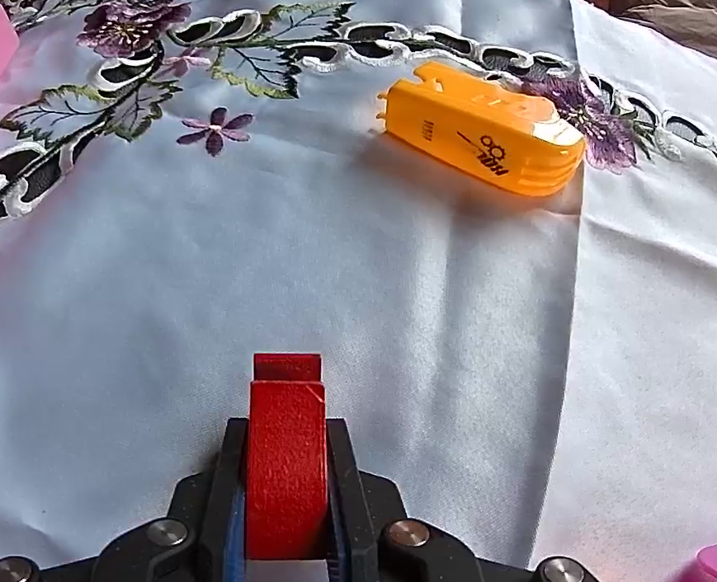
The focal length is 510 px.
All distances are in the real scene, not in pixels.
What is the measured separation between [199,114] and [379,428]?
13.5 cm

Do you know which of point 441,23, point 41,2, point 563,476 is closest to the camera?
point 563,476

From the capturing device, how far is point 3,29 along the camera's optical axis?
201 mm

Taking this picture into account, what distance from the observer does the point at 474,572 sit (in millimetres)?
69

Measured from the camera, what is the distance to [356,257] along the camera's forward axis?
0.152m

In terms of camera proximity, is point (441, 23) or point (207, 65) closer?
point (207, 65)

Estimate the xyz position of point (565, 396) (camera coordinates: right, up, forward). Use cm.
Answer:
(5.9, -2.9, 13.4)

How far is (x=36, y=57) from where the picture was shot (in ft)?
0.693

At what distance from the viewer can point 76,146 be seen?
183 mm

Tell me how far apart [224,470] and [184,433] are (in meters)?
0.032

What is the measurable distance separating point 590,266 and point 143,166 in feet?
0.515

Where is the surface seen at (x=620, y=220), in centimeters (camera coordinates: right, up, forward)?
(9.8, 2.6, 17.0)

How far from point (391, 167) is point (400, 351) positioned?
0.069 m

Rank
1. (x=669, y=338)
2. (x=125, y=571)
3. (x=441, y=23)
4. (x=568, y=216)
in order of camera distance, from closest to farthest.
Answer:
(x=125, y=571) < (x=669, y=338) < (x=568, y=216) < (x=441, y=23)

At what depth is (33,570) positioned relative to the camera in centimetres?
5.9

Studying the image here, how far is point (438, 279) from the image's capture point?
0.494 ft

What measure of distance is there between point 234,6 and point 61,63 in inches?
3.79

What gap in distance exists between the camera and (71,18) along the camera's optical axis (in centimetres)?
23.3

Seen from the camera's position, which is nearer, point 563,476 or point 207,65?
point 563,476

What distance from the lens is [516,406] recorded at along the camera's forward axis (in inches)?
5.17

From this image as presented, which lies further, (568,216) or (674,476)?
(568,216)

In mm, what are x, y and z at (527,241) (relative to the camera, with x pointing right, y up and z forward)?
(56, 16, 161)

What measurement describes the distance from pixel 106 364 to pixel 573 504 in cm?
13.3
